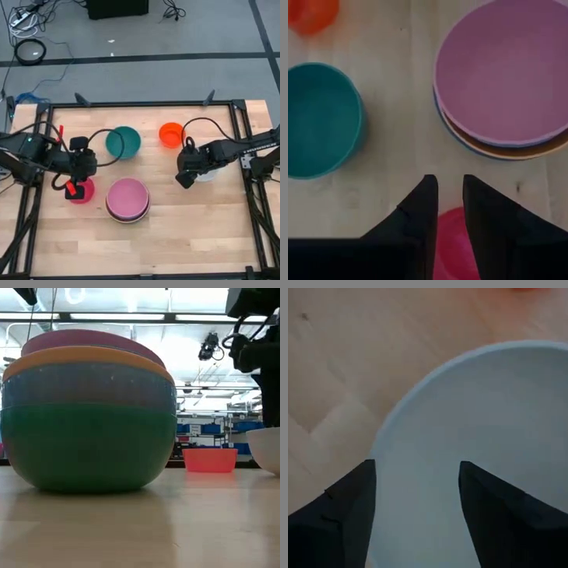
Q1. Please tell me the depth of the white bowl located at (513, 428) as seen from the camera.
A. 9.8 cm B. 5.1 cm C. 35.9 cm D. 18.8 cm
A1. D

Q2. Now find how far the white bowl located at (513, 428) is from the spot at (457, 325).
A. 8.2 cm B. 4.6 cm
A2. A

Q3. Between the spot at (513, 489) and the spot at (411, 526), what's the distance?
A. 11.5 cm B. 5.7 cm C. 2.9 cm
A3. A

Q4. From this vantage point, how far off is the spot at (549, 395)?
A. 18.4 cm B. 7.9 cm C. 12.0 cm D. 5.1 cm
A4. A

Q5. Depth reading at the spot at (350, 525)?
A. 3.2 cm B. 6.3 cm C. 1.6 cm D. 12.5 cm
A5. B

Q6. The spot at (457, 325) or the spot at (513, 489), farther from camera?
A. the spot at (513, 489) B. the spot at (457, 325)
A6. B

